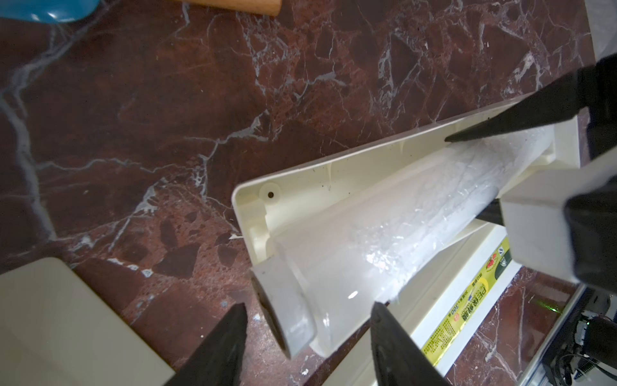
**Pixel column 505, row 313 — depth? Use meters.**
Estimated at 0.306 meters.

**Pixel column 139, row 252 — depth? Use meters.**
Estimated at 0.151 meters.

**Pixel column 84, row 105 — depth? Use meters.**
Estimated at 0.137 meters.

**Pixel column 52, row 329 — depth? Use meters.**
Estimated at 0.125 meters.

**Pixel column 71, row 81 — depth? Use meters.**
Estimated at 0.134 meters.

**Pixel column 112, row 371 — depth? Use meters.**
Estimated at 0.138 meters.

